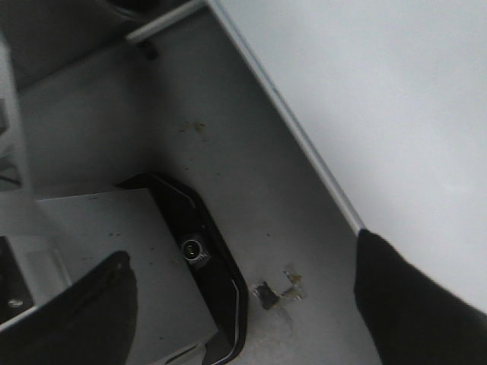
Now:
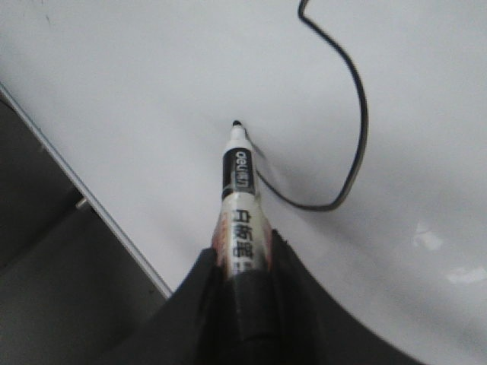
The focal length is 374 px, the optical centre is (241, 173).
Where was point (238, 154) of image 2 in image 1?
out of view
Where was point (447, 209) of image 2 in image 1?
out of view
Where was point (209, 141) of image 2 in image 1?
out of view
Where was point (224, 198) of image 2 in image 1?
out of view
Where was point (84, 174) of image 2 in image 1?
out of view
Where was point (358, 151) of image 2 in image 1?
out of view
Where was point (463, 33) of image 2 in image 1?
out of view
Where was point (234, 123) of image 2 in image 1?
out of view
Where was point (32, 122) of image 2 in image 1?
out of view
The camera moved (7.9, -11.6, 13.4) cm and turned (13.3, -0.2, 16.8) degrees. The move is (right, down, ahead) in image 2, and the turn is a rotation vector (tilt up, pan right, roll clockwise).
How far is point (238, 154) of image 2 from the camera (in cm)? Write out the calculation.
Same point in image 1: out of view, so can't triangulate
Depth: about 16.1 cm
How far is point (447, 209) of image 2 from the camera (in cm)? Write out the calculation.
Same point in image 1: out of view, so can't triangulate
Depth: about 13.2 cm
